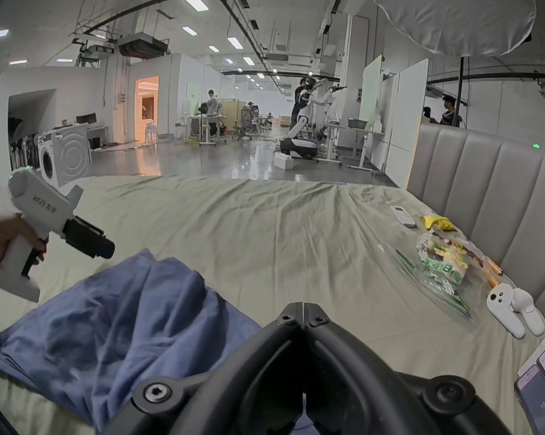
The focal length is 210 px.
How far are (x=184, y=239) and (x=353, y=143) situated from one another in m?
5.171

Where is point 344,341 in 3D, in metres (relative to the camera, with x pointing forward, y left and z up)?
(0.069, -0.026, -0.048)

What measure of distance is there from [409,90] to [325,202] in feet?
8.757

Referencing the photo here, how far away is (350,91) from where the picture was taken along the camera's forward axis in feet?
15.161

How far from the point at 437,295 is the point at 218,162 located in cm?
366.3

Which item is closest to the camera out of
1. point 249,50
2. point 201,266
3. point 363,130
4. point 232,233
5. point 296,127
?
point 201,266

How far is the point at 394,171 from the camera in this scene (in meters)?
2.671

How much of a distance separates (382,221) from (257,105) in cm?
668.4

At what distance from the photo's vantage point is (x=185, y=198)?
0.706 metres

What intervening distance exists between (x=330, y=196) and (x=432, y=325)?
589mm

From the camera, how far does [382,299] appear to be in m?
0.324

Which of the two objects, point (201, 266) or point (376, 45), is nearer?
point (201, 266)

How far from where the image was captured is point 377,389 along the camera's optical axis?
4.3 cm

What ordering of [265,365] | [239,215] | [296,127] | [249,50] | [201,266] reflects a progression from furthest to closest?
[249,50] > [296,127] > [239,215] > [201,266] > [265,365]

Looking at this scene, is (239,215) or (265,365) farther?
(239,215)

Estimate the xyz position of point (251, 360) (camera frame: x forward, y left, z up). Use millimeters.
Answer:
(64, 9, -50)

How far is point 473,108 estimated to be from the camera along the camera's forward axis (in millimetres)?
4215

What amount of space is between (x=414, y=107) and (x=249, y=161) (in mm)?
2713

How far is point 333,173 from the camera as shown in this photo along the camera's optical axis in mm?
3094

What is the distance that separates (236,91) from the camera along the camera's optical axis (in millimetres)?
6310

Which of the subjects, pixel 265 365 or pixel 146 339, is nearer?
pixel 265 365

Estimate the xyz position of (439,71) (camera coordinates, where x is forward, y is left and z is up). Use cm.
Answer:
(518.3, -627.8, 585.2)

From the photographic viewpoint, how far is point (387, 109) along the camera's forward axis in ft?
9.557
